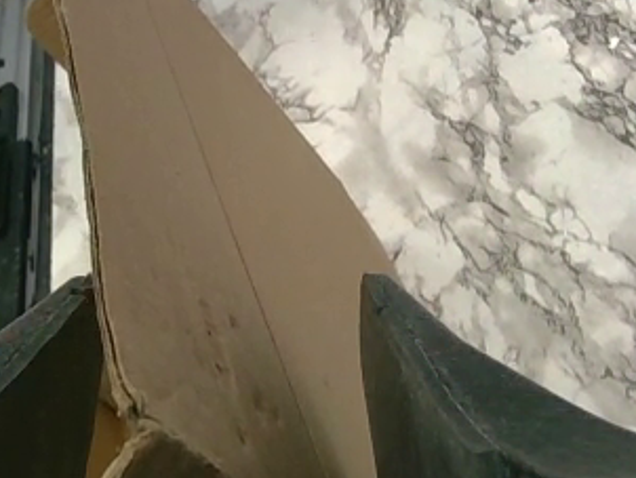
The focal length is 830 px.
Prompt: I'm trying to figure out if the spot at pixel [584, 434] or the spot at pixel [38, 451] is closer to the camera. Which?
a: the spot at pixel [584, 434] b: the spot at pixel [38, 451]
Response: a

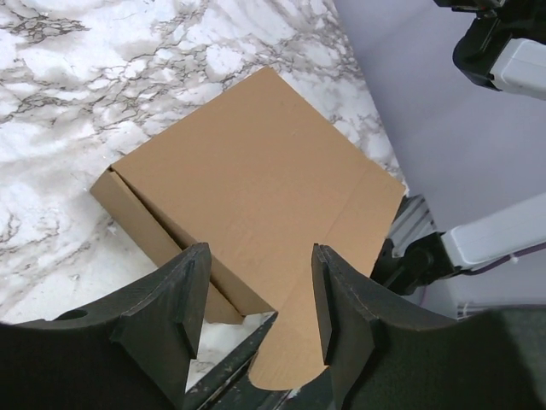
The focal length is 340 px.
Prompt: I'm trying to figure out if the spot at pixel [152, 312] or the spot at pixel [304, 167] is closer to the camera. Which?
a: the spot at pixel [304, 167] b: the spot at pixel [152, 312]
Response: b

